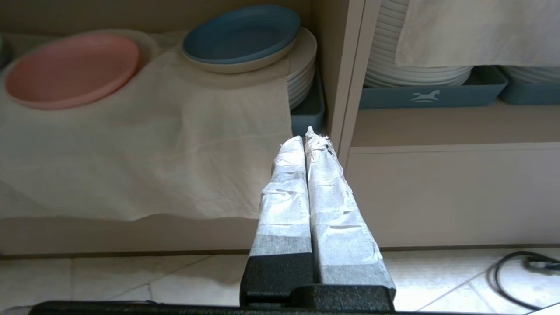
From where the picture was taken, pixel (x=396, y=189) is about 20.3 in away.
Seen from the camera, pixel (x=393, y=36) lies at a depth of 15.5 in.
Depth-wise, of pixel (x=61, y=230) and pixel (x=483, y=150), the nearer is pixel (x=483, y=150).
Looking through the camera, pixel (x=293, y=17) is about 18.5 in away.
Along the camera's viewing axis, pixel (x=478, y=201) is 21.8 in out.
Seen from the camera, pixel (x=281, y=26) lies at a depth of 19.3 in.
